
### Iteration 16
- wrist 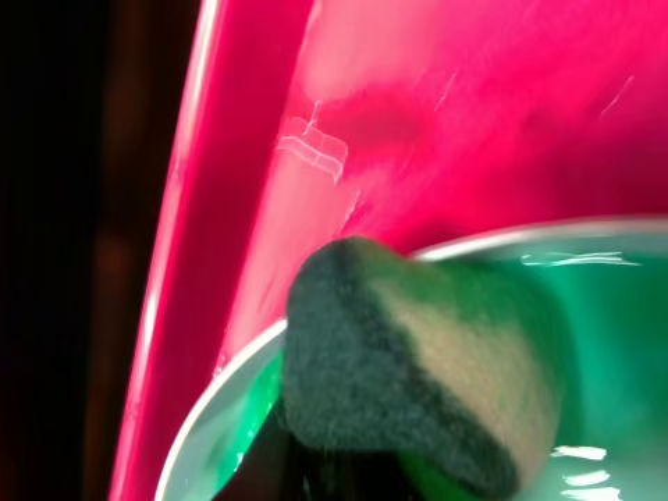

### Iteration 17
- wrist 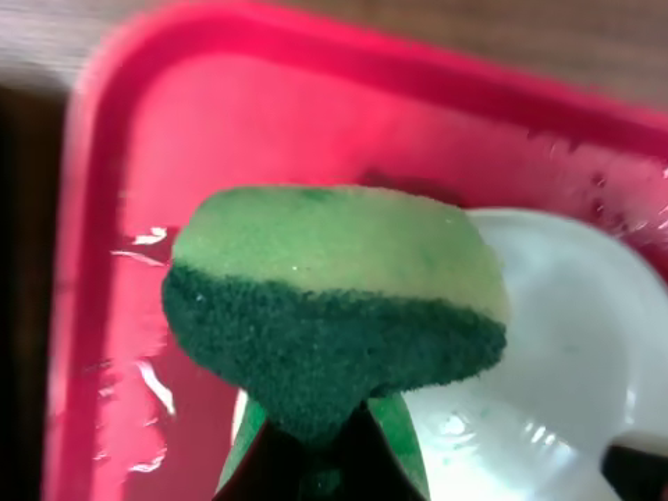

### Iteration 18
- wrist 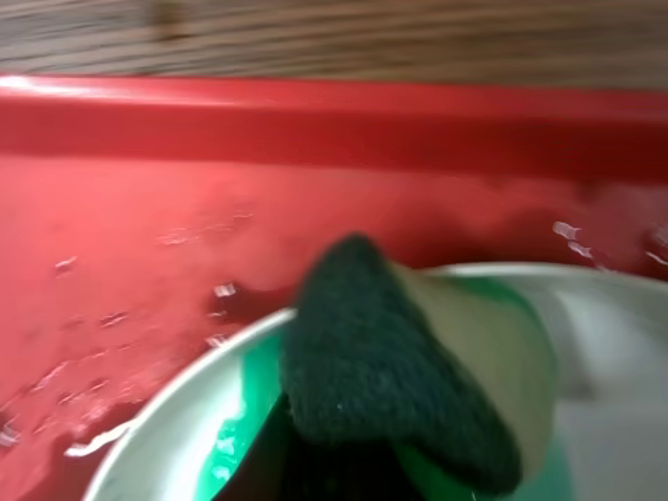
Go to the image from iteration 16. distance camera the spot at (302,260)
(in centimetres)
roughly 9.7 centimetres

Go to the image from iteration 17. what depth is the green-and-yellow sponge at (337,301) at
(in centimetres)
roughly 6.6 centimetres

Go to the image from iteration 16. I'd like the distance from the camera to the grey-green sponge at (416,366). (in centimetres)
roughly 7.6 centimetres

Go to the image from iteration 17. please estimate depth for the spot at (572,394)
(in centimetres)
roughly 20.0 centimetres

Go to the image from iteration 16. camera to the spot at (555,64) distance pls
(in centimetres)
roughly 7.8 centimetres

